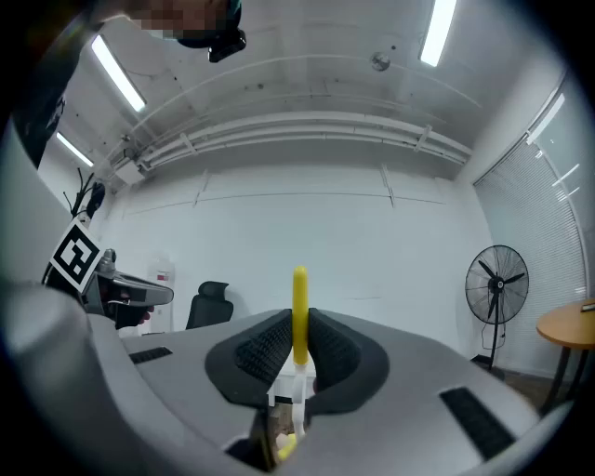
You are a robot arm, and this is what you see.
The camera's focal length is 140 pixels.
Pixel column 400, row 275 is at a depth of 1.21 meters.
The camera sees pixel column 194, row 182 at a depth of 1.90 meters.
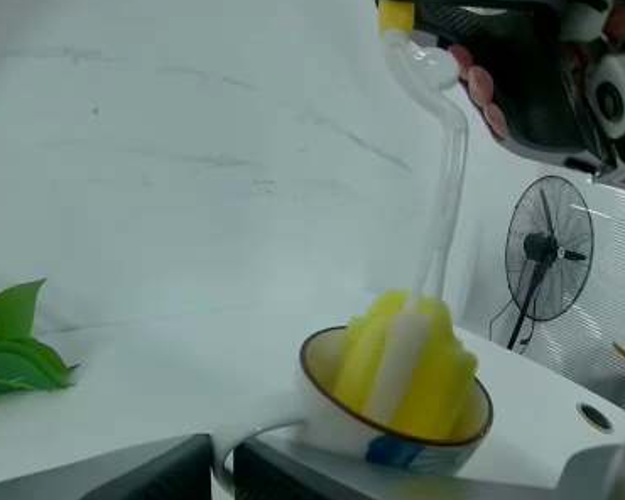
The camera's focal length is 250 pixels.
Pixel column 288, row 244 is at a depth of 0.43 meters.
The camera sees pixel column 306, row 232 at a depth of 0.45 meters.
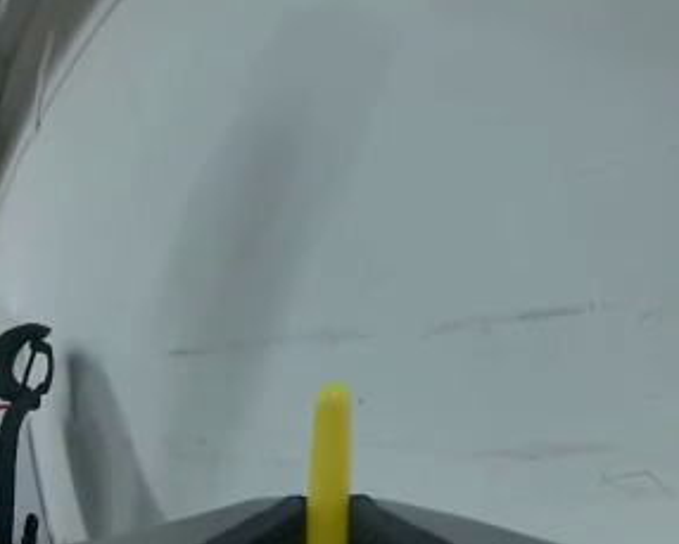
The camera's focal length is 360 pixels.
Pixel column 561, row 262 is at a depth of 0.26 meters.
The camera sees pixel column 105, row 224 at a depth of 0.72 meters.
